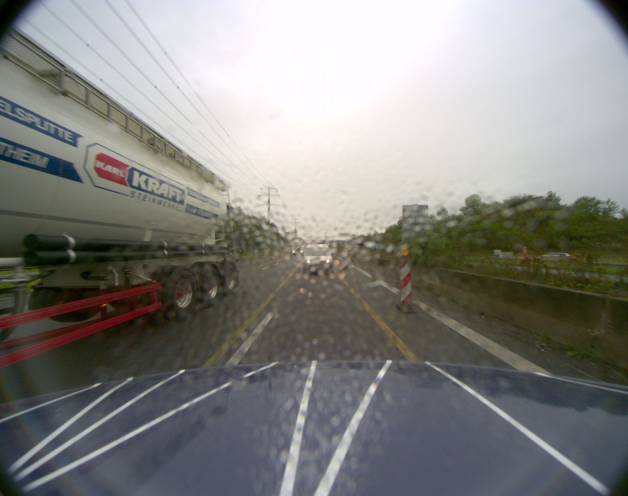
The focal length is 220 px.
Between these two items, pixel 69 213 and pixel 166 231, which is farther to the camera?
pixel 166 231

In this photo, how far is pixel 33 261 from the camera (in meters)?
2.55

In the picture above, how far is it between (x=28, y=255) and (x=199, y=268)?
3548 millimetres

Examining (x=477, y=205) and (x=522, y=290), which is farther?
(x=477, y=205)

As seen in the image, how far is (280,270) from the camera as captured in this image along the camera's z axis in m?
16.8

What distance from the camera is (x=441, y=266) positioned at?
282 inches

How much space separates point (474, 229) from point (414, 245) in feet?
216

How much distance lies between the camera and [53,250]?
2645 mm

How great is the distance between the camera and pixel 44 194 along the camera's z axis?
91.4 inches

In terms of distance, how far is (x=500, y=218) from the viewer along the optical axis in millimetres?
62634

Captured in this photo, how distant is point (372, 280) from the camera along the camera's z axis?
34.9ft

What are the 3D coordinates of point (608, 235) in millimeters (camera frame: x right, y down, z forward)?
(64886, -3429, 48733)

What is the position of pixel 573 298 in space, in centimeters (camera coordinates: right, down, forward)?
(461, 85, 393)

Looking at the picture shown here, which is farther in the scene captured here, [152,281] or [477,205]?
[477,205]

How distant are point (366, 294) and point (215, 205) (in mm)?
5599

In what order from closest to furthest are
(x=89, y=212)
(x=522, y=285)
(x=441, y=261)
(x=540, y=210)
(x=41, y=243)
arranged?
(x=41, y=243) < (x=89, y=212) < (x=522, y=285) < (x=441, y=261) < (x=540, y=210)

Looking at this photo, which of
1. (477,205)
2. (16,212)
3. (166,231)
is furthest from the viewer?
(477,205)

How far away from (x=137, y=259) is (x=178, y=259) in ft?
3.40

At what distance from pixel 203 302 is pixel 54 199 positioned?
359 centimetres

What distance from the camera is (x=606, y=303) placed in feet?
11.9

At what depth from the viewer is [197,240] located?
5.56 metres

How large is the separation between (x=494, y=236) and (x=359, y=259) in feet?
178

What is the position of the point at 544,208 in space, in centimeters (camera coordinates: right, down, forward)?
(6424, -1170, 6190)
